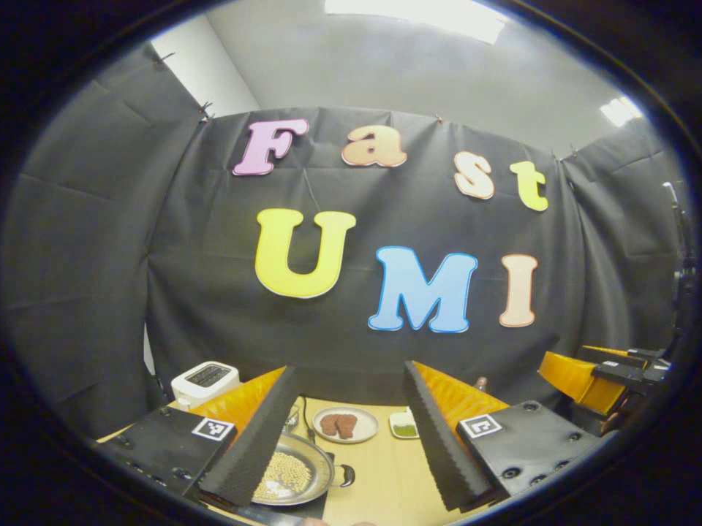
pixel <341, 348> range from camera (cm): 76.4
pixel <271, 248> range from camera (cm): 78.7
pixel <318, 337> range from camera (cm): 76.7
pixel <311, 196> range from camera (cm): 81.7
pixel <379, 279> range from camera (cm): 77.2
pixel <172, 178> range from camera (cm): 79.8
